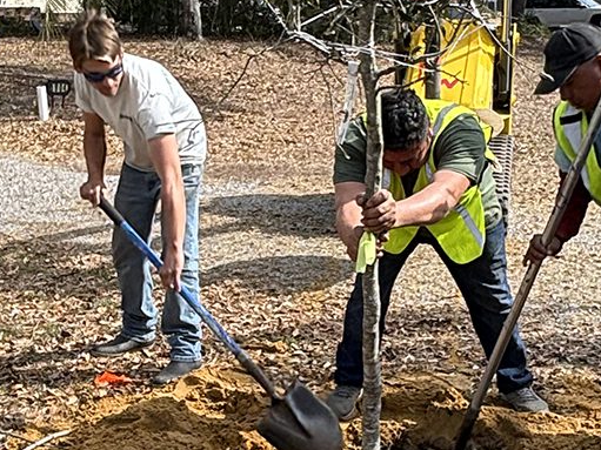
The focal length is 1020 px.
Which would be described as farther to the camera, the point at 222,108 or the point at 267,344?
the point at 222,108

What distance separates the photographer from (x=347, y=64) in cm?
315

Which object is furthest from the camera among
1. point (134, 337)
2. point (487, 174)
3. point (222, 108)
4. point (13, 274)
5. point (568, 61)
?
point (222, 108)

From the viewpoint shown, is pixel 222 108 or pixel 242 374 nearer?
pixel 242 374

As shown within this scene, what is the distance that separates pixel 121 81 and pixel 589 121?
6.79 ft

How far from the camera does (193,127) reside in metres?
4.88

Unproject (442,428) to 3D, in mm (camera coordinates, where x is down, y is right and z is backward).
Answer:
(850, 599, -4362)

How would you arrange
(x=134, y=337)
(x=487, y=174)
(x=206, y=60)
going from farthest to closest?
(x=206, y=60) → (x=134, y=337) → (x=487, y=174)

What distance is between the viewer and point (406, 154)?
3798 mm

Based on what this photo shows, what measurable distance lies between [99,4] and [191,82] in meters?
2.94

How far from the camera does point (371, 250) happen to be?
11.0 ft

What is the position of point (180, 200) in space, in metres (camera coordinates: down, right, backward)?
(-0.11, -0.53, -4.51)

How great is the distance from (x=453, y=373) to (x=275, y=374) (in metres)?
0.86

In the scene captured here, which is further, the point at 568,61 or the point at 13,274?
the point at 13,274

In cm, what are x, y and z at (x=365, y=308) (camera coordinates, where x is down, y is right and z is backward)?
(27, 21, -336)

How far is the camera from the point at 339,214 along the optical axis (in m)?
3.69

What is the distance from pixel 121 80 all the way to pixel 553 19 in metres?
28.3

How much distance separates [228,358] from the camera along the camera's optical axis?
524cm

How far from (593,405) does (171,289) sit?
6.39ft

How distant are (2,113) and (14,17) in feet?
42.2

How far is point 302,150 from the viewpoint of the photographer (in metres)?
11.8

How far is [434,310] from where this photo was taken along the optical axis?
5896mm

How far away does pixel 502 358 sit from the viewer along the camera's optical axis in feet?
13.9
